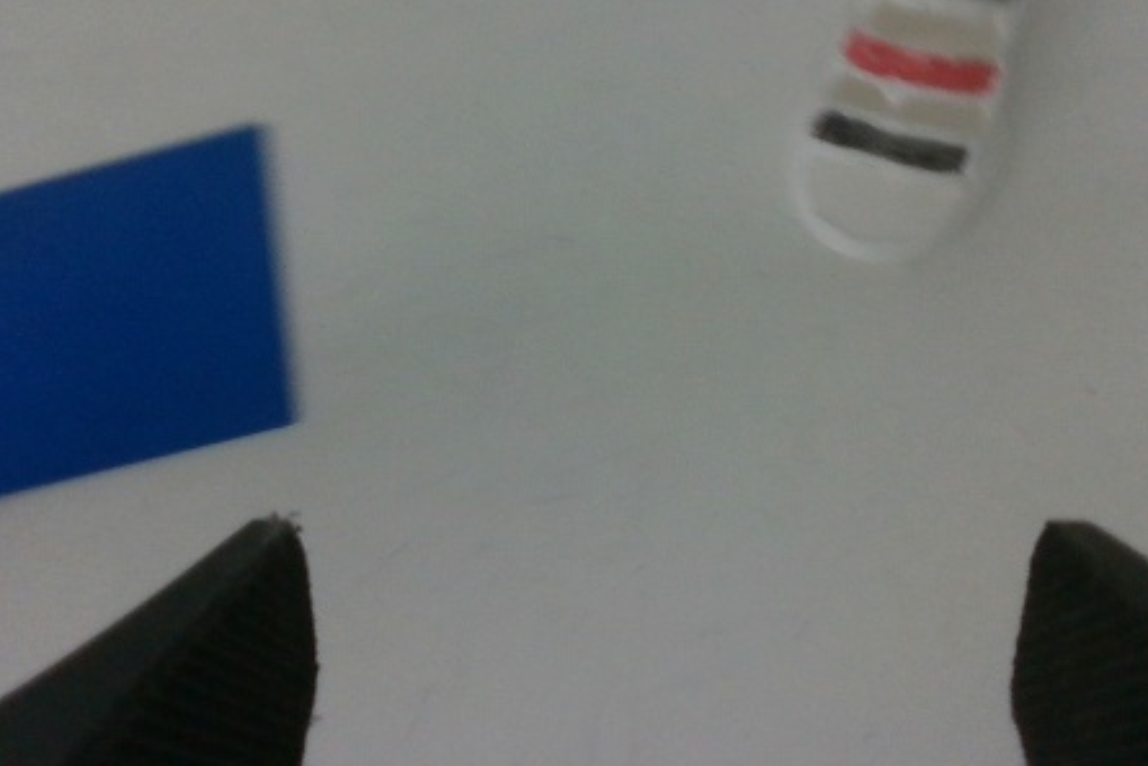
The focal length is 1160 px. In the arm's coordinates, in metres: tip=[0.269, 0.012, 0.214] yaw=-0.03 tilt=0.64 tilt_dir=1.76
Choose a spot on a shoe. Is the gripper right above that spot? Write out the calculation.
Shoe: pixel (911, 91)
Going straight down, the gripper lands at: (749, 632)
Offset right in the picture ≈ 0.049 m
Offset up in the picture ≈ 0.134 m
Picture right, in the arm's axes = (cos(yaw), sin(yaw)) = (cos(-0.03), sin(-0.03)) = (1.000, -0.030)
Picture up, in the arm's axes = (-sin(yaw), cos(yaw)) = (0.030, 1.000)
Move = offset right · picture right + offset up · picture up = 0.049 · (1.000, -0.030) + 0.134 · (0.030, 1.000) = (0.053, 0.133) m
Goal = tip + move = (0.269, 0.012) + (0.053, 0.133) = (0.322, 0.145) m
Length of the move = √(0.053² + 0.133²) = 0.143 m
Lined up (within 0.02 m)? 0.143 ≥ 0.02, so no
